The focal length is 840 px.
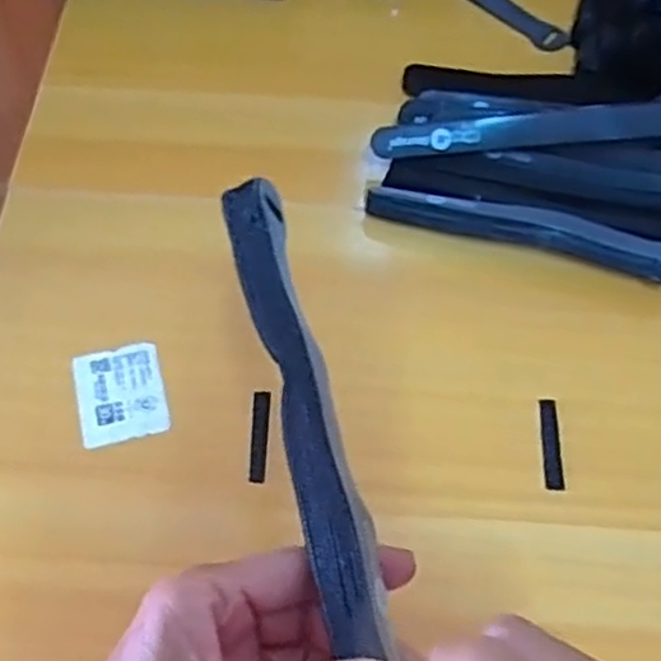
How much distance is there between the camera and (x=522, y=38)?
63.6cm

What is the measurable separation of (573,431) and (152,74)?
411 millimetres

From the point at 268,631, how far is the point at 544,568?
0.209 metres

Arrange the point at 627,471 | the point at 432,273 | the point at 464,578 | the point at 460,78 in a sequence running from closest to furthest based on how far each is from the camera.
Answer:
the point at 464,578, the point at 627,471, the point at 432,273, the point at 460,78

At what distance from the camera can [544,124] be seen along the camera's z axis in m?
0.547

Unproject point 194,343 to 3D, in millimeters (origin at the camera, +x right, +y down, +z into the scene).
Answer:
(-81, 8, 499)

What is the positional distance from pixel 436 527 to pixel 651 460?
13.2 cm

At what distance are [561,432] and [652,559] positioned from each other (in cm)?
8.0

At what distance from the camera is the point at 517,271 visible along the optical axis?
0.542 metres

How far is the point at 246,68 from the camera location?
66.7 centimetres

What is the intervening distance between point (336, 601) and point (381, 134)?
36.1cm

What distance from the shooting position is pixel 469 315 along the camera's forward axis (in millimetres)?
526

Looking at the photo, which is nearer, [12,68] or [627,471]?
[627,471]

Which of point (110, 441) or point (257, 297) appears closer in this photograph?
point (257, 297)

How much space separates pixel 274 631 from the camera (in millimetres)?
278

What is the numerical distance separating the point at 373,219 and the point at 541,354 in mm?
138

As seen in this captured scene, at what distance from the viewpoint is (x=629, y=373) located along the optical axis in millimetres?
506

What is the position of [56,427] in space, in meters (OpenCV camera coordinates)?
(-0.153, 0.054, 0.464)

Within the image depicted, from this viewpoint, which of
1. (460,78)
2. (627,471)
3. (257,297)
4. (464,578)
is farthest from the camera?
(460,78)

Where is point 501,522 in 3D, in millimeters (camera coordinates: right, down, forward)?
(89, 101, 452)

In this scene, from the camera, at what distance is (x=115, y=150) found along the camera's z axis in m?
0.604

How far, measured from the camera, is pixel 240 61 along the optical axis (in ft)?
2.188

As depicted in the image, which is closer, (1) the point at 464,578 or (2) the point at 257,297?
(2) the point at 257,297
